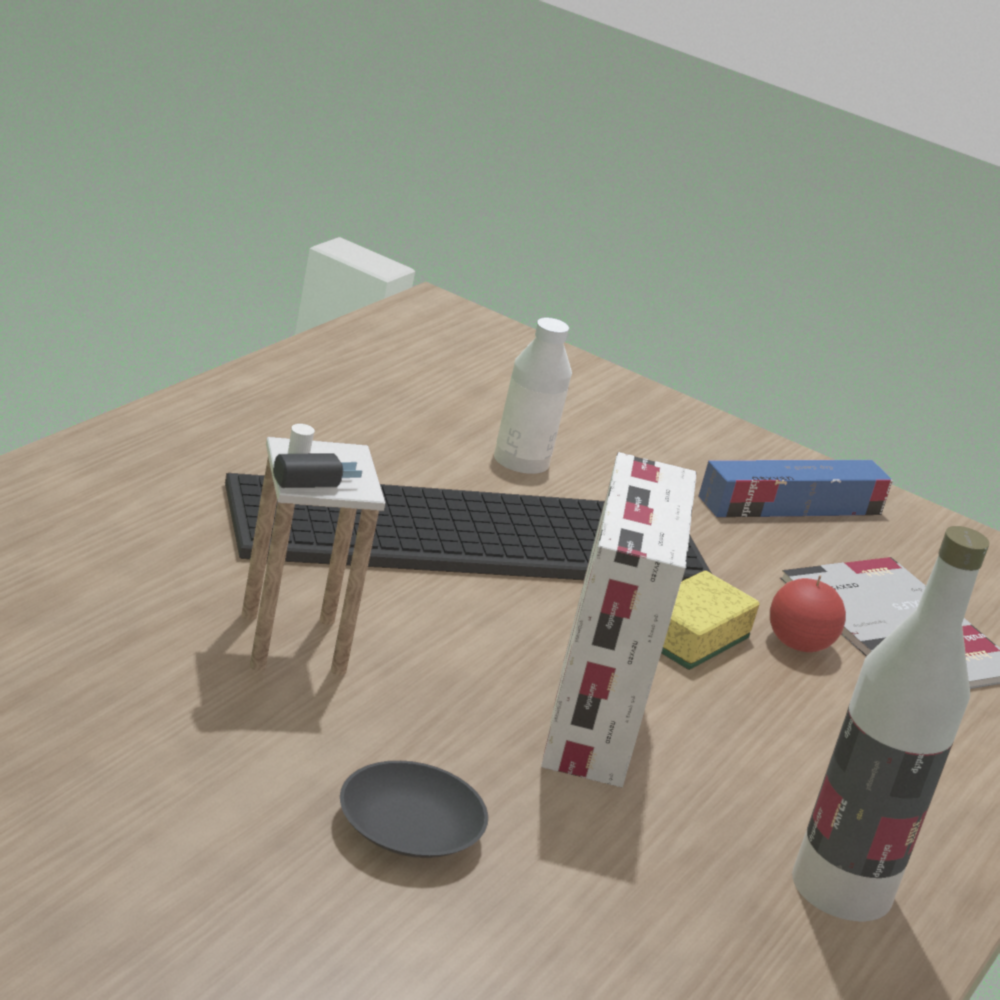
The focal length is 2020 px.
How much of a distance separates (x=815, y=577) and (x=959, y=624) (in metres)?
0.52

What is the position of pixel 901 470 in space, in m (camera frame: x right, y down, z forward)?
(0.798, -0.059, 4.014)

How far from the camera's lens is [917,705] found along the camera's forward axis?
4.491ft

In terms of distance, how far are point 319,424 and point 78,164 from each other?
2.79 metres

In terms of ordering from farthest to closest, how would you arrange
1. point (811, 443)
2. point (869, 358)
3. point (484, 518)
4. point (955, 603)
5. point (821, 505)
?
1. point (869, 358)
2. point (811, 443)
3. point (821, 505)
4. point (484, 518)
5. point (955, 603)

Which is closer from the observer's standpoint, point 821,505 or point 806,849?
point 806,849

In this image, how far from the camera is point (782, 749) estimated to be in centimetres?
163.4

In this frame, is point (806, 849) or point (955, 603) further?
point (806, 849)

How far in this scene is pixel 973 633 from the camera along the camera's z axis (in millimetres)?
1851

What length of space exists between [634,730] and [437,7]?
5167 mm

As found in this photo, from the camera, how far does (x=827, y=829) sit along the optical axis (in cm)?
143.9

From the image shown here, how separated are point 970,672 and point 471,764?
0.51 meters

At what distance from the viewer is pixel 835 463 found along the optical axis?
203.6 centimetres

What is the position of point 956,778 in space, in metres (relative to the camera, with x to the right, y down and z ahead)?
(0.373, 0.227, 1.648)

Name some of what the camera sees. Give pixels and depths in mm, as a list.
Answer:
- plug (312, 470): 1506 mm
- bottle (535, 401): 1934 mm

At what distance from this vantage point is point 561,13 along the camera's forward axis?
21.740 feet

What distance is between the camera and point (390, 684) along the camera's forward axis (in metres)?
1.60

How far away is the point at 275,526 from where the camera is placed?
1522 millimetres
